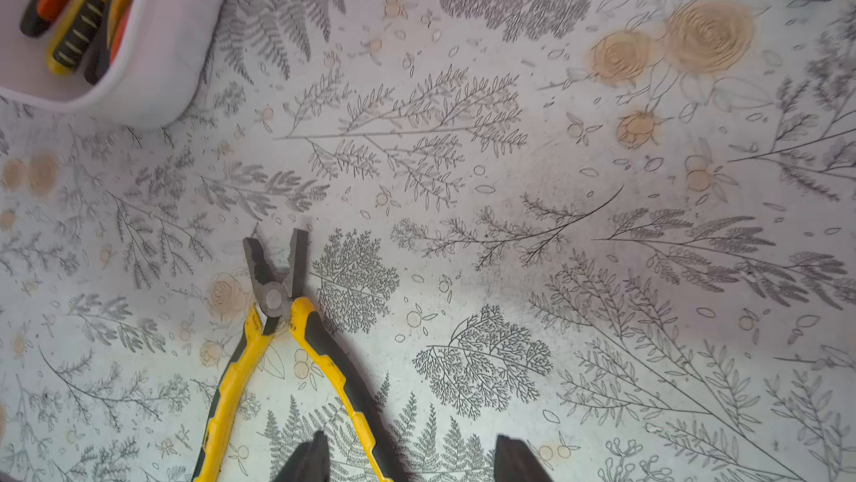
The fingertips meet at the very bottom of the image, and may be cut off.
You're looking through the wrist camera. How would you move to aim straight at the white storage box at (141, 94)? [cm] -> 17.4 left; 5.8 up
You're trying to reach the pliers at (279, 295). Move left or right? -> left
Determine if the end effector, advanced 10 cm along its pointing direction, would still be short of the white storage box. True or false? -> True.
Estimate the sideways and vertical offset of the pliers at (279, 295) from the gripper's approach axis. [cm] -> 8.0 left; 4.4 down
